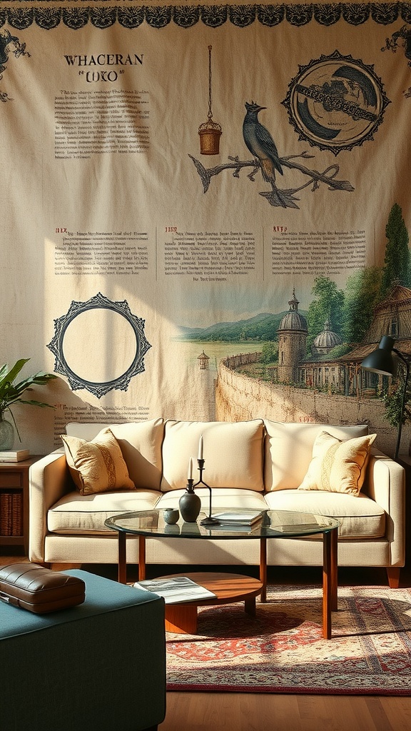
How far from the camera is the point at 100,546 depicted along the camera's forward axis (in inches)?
157

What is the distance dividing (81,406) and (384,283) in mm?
2132

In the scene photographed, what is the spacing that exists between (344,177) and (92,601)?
353 centimetres

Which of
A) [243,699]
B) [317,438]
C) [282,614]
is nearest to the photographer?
[243,699]

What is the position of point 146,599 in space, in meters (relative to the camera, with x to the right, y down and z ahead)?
(-0.18, 0.71, 2.32)

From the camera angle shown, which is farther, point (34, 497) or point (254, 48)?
point (254, 48)

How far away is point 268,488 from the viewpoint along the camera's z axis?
15.0ft

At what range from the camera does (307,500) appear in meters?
4.04

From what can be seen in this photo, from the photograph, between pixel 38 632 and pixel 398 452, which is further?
pixel 398 452

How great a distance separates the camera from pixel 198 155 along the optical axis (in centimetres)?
502

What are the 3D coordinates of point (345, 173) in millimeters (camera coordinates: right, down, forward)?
(916, -1256, 4961)

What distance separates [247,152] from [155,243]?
847 millimetres

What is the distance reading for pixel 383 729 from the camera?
2.37 metres

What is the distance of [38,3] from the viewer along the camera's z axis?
505cm

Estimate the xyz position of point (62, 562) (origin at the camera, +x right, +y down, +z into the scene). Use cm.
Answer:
(-76, 104, 401)

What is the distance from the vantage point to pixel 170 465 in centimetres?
460

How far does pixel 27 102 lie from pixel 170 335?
6.01 feet

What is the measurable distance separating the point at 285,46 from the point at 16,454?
315cm

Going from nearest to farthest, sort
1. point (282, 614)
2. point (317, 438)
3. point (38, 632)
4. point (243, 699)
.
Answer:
point (38, 632) → point (243, 699) → point (282, 614) → point (317, 438)

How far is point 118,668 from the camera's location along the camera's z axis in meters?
2.19

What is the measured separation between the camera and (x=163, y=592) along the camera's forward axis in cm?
312

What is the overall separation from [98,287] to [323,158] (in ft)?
5.58

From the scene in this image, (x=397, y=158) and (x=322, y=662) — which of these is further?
(x=397, y=158)
